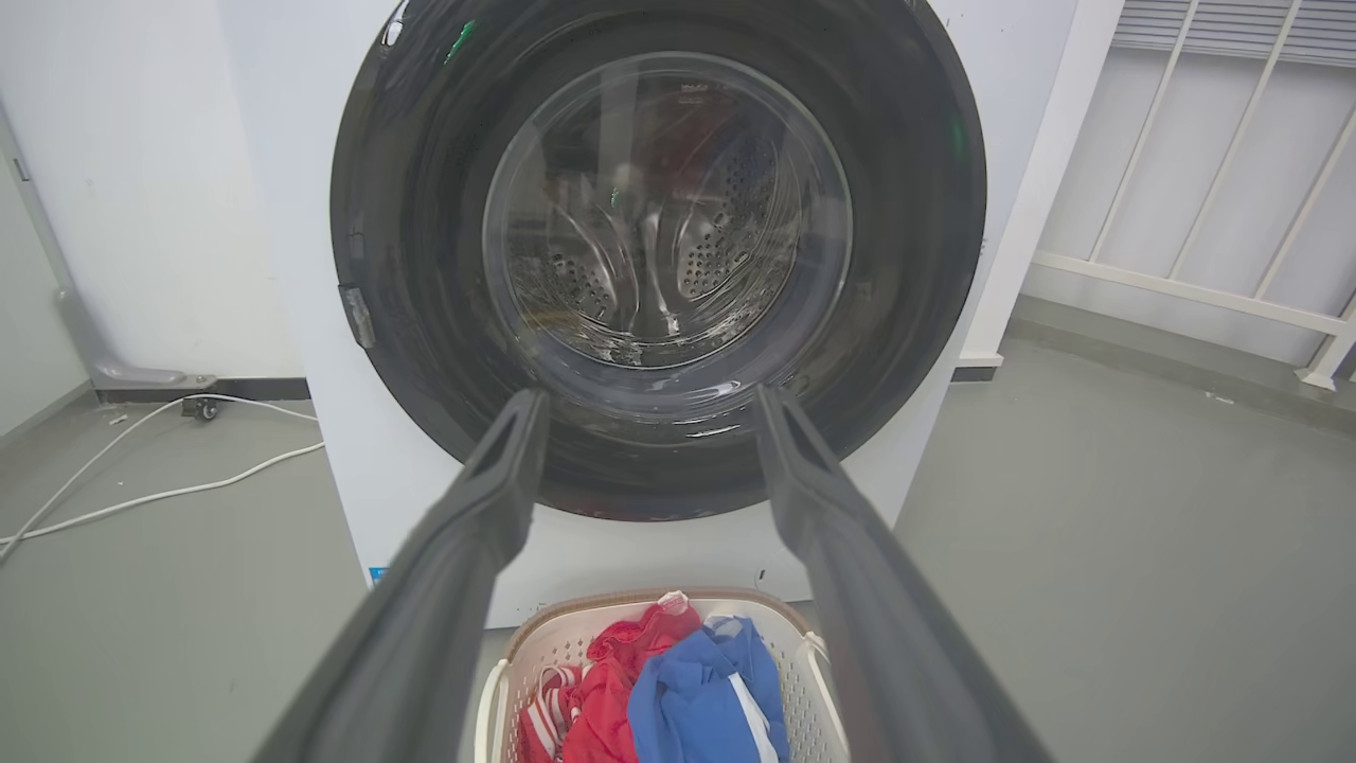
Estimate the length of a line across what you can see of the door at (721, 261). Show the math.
True size ≈ 47.8 cm
Opposite edges: (335, 261), (975, 261)
Apparent size = 975 − 335 = 640 px
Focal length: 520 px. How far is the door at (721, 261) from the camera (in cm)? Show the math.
Depth = focal length × true size ÷ apparent size = 520 × 47.8 ÷ 640 = 38.8 cm
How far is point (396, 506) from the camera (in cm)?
50.5
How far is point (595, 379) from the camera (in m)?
0.51
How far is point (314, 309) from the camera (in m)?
0.40
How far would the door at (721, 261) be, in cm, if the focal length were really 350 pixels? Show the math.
Depth = focal length × true size ÷ apparent size = 350 × 47.8 ÷ 640 = 26.1 cm
